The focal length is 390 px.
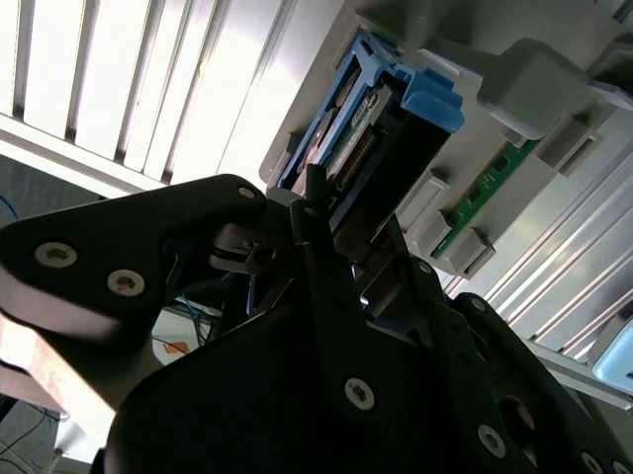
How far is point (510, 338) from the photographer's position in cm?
11.1

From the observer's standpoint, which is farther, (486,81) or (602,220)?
(602,220)

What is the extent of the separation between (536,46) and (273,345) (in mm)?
140

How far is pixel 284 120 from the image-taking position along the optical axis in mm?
297

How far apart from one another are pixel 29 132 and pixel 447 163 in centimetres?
33.4

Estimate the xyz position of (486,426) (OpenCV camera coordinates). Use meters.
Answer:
(0.031, 0.035, 0.071)

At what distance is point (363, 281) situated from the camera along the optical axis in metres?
0.141

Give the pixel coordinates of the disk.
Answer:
(371,123)

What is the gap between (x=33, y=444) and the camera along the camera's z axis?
1.963 m

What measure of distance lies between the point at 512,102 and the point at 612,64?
0.177m

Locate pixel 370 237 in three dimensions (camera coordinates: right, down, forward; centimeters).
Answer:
(2.0, 0.1, 13.9)

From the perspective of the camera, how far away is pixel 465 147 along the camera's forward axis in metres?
0.298

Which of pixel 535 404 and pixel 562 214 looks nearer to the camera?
pixel 535 404

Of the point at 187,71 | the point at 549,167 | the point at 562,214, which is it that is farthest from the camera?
the point at 562,214

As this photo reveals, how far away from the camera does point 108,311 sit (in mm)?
63

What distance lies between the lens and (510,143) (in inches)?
11.40

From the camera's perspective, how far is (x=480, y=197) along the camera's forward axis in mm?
297

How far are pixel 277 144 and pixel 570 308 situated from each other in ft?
1.080
